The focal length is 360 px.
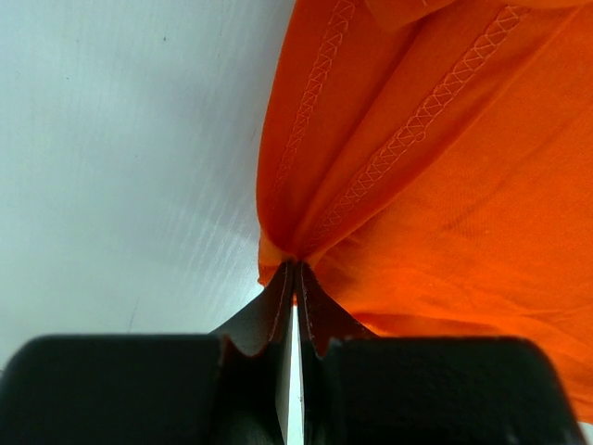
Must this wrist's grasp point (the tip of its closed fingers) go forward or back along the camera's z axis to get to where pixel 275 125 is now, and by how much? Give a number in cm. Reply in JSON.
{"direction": "back", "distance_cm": 2.7}

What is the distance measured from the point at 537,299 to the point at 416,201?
0.237 ft

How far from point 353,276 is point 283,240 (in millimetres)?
33

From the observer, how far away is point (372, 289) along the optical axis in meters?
0.15

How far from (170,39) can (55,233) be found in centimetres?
10.7

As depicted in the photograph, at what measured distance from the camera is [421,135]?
0.382ft

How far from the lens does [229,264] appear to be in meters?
0.16

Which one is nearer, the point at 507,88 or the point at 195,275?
the point at 507,88

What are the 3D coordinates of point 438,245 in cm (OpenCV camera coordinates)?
(5.5, 0.7, 14.1)

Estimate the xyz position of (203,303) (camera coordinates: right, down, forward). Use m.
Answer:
(-0.047, 0.037, 0.177)

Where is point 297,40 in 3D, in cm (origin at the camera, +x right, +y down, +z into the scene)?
(0.0, -5.6, 10.7)

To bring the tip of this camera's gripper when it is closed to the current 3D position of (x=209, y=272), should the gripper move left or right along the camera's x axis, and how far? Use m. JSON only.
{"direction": "left", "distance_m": 0.039}

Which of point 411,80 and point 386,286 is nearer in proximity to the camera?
point 411,80

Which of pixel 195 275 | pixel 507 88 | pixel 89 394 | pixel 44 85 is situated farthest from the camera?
pixel 195 275

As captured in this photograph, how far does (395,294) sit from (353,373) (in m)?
0.13

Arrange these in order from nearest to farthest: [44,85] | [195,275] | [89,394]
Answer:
[89,394]
[44,85]
[195,275]

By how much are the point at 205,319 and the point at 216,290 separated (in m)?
0.02

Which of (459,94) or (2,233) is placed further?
(2,233)

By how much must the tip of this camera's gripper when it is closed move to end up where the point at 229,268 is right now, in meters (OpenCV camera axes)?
(-0.029, 0.001, 0.011)

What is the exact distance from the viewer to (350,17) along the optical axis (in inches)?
4.05

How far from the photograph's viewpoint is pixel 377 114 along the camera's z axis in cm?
11.6

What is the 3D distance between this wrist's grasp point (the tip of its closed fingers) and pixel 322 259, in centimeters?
1.2

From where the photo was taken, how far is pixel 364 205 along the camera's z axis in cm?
13.2

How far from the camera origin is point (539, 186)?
0.409ft

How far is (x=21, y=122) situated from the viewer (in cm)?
13.6

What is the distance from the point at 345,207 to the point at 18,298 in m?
0.19

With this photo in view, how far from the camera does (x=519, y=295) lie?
0.15 m
